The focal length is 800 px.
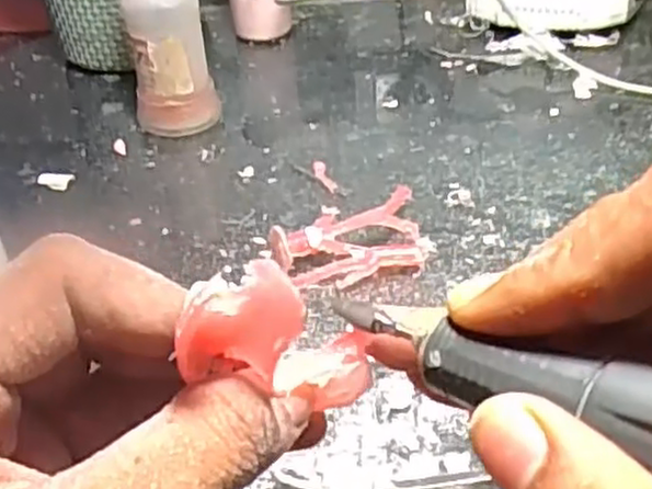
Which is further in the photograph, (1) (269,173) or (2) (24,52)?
(2) (24,52)

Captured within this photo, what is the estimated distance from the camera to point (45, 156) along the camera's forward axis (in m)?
0.412

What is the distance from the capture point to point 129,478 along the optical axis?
0.137 meters

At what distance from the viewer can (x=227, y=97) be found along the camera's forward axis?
0.452 m

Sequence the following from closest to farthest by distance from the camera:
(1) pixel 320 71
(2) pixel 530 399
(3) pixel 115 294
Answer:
(2) pixel 530 399, (3) pixel 115 294, (1) pixel 320 71

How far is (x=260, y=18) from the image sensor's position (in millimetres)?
498

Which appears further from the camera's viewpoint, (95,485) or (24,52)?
(24,52)

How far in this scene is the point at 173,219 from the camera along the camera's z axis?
0.366 meters

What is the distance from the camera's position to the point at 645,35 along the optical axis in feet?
1.593

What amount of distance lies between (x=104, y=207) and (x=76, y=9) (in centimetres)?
15.1

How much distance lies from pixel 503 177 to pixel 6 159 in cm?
24.6

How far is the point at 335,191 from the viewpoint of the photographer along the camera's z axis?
0.373 m

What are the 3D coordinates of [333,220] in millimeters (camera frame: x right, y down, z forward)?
(3, -10, 334)

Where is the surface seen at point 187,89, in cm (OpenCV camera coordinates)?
(-7.0, -7.9, 41.0)

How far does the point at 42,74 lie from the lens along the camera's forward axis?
486 millimetres

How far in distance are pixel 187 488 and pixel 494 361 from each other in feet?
0.190

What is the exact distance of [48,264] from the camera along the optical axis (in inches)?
6.14

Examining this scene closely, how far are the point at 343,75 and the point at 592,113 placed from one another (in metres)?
0.142

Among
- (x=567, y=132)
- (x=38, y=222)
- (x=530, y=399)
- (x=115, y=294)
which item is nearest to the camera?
(x=530, y=399)

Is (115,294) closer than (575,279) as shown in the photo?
No

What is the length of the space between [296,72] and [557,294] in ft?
1.193

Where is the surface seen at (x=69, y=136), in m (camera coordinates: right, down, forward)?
(-0.136, -0.058, 0.432)

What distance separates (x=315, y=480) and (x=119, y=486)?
0.378 feet
